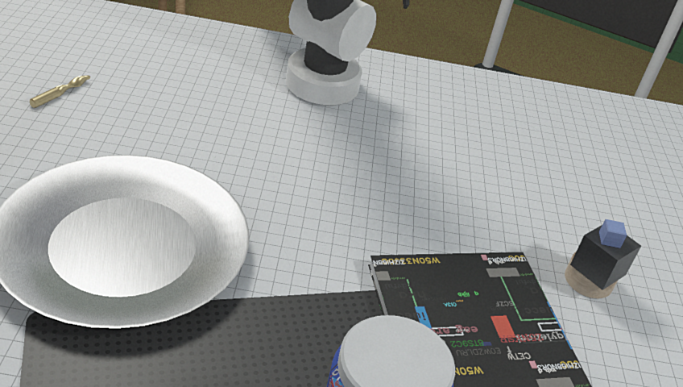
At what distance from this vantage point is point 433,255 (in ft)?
2.587

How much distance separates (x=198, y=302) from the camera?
685 mm

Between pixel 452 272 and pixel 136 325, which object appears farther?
pixel 452 272

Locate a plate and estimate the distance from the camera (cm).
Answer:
(120, 241), 75.1 cm

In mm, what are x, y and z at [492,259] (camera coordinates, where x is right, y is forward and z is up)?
(153, 798, -67)

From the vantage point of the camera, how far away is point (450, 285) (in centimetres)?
75.9

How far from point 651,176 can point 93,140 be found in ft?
2.211

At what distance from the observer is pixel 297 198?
849 mm

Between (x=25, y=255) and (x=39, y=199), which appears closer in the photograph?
(x=25, y=255)

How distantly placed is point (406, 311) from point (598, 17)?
135.8 cm

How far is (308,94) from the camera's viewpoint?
3.242 feet

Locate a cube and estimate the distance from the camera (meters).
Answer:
(612, 233), 0.753 meters

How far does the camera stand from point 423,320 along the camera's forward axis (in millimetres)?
719

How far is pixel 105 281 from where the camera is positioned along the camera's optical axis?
70.9cm

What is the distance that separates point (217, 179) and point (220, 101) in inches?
6.05

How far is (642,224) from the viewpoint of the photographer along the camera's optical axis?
908mm

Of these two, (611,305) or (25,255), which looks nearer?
(25,255)

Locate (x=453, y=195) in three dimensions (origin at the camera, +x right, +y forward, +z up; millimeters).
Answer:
(127, 896, -2)

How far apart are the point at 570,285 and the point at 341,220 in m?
0.244

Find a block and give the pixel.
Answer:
(604,259)
